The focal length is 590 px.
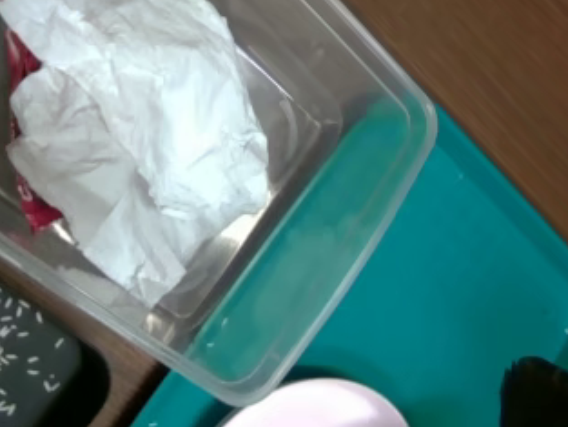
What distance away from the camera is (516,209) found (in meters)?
0.480

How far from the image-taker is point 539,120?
0.498 metres

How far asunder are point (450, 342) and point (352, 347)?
0.089m

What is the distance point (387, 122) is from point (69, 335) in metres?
0.229

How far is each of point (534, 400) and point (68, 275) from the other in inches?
11.09

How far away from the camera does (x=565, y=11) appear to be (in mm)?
498

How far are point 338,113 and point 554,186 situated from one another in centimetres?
22.6

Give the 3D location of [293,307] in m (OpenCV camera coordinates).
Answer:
(0.004, 0.051, 0.331)

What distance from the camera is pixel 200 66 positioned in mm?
308

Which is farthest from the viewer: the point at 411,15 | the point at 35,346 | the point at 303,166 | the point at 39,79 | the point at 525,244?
the point at 525,244

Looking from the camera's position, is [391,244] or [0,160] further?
[391,244]

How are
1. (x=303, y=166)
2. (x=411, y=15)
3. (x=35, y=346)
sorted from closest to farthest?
(x=35, y=346)
(x=303, y=166)
(x=411, y=15)

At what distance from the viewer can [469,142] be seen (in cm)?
44.4

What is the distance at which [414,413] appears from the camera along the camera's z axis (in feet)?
1.533

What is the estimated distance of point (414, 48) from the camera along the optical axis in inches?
17.13

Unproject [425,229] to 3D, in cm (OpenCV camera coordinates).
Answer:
(10.3, 1.1, 45.2)

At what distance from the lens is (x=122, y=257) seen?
1.059 ft

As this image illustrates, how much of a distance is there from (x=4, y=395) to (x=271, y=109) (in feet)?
0.768

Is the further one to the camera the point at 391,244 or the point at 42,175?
the point at 391,244

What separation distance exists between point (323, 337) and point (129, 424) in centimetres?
14.2

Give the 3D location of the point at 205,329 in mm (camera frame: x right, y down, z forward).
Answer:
(-50, 73, 376)

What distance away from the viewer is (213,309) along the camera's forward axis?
376 millimetres

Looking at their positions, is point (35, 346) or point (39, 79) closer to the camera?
point (39, 79)
